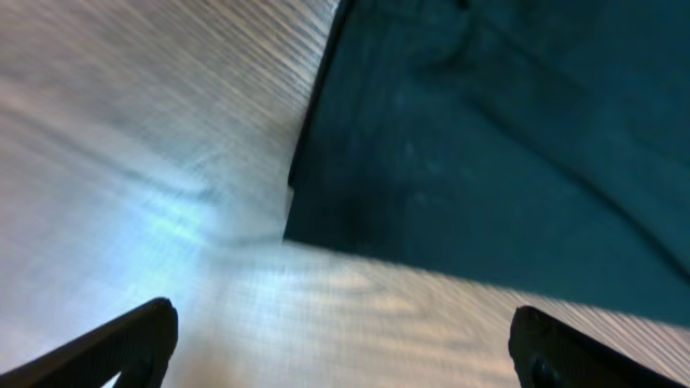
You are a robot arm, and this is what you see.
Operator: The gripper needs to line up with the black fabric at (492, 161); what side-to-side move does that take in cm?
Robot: Close to 6.9 centimetres to the right.
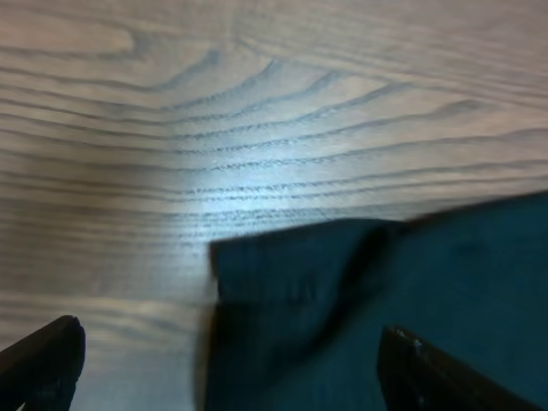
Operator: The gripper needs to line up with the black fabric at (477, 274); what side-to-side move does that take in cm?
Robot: Close to 13.3 centimetres to the right.
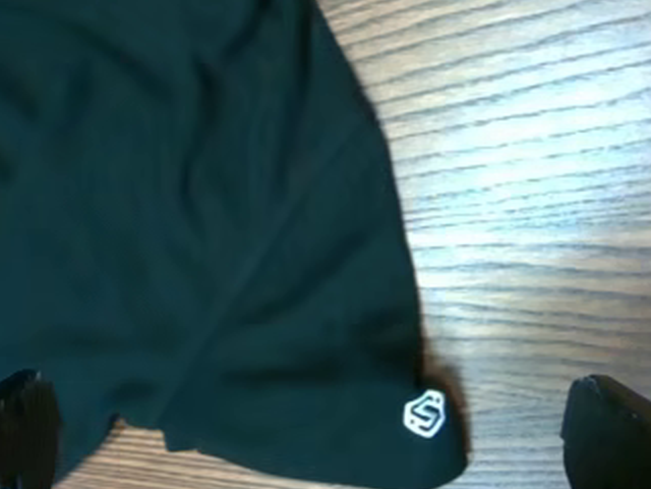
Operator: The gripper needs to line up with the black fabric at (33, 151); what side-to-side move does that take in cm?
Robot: Close to 15.5 centimetres to the left.
